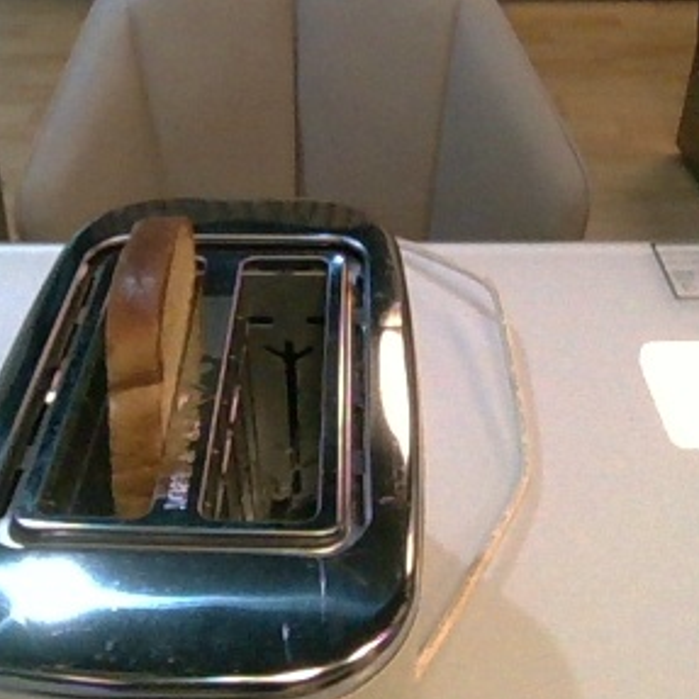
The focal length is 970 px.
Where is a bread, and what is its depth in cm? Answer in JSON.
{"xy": [149, 303], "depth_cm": 33.5}
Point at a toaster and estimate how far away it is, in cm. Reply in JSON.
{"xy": [203, 656], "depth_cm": 26.5}
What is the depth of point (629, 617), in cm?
48.8
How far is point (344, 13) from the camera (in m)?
0.907
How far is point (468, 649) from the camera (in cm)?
47.4
